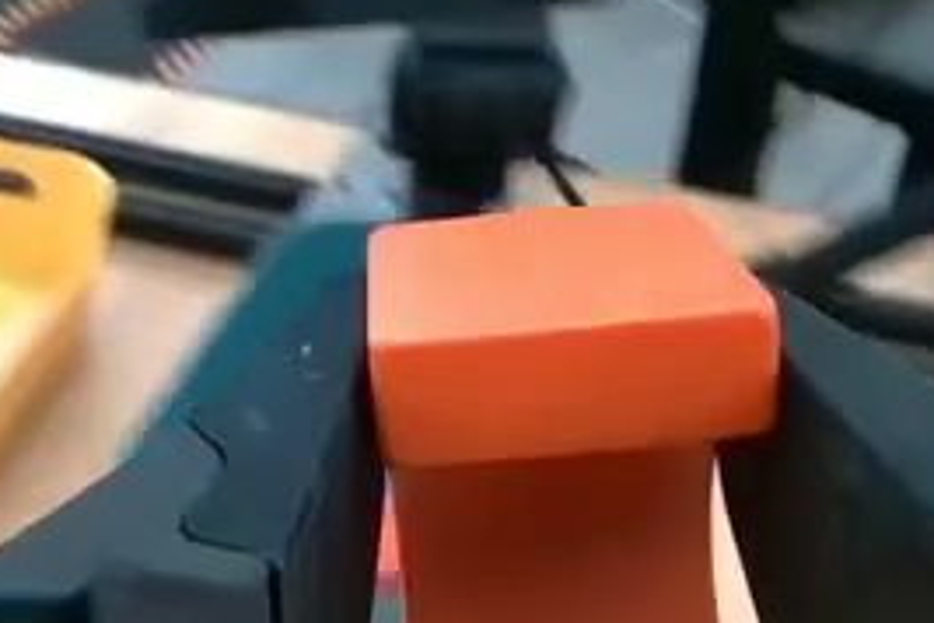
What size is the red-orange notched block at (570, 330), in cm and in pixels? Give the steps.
Physical size ≈ 3.0 cm
Opposite edges: (368, 348), (773, 314)
Apparent size = √((773 − 368)² + (348 − 314)²) = 406 px
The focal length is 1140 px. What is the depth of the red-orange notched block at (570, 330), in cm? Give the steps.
Distance from the camera = focal length × physical size ÷ apparent size = 1140 × 3.0 ÷ 406 = 8.4 cm
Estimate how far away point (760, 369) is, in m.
0.087
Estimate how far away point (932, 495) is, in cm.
6.5
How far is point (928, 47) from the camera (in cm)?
78.6
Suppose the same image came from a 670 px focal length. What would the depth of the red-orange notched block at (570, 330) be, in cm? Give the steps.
Distance from the camera = focal length × physical size ÷ apparent size = 670 × 3.0 ÷ 406 = 5.0 cm
